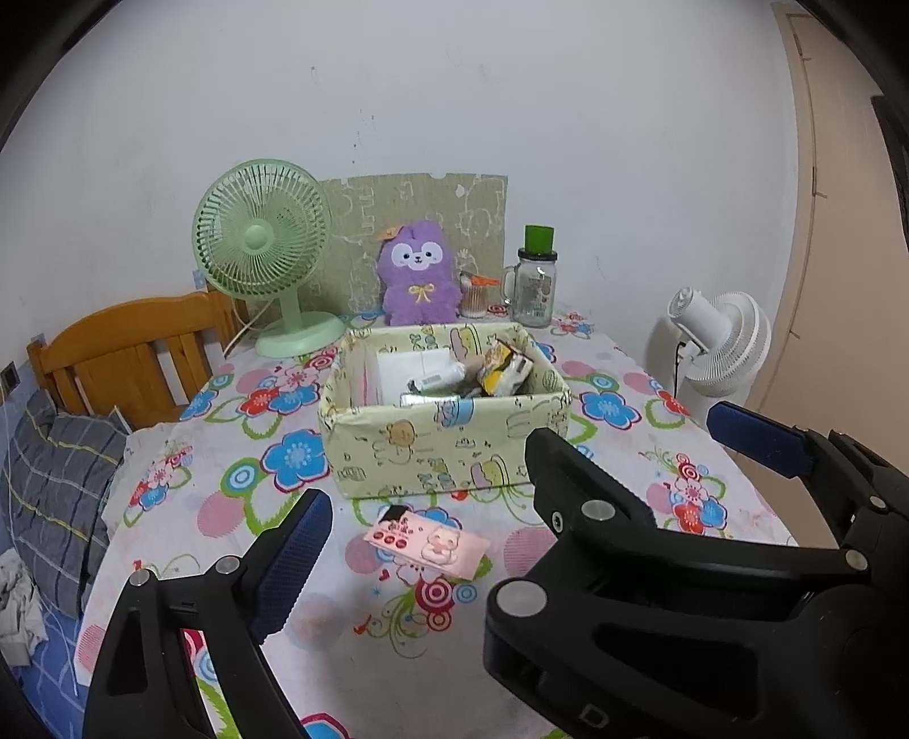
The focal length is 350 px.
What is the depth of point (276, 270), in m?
0.430
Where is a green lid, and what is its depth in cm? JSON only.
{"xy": [538, 237], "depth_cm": 55.4}
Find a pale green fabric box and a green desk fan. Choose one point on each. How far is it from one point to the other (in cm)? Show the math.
Pale green fabric box: at (453, 445), depth: about 27.0 cm
Green desk fan: at (263, 221), depth: about 37.9 cm
Offset in the image plane: about 38.0 cm
Depth offset = 37.9 - 27.0 = 10.9 cm
Total distance = sqrt(offset in the image plane^2 + depth offset^2) = sqrt(38.0^2 + 10.9^2) = 39.5 cm
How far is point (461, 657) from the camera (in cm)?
18.3
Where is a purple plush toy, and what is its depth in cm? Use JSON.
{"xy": [415, 260], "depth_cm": 57.9}
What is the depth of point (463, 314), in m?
0.677
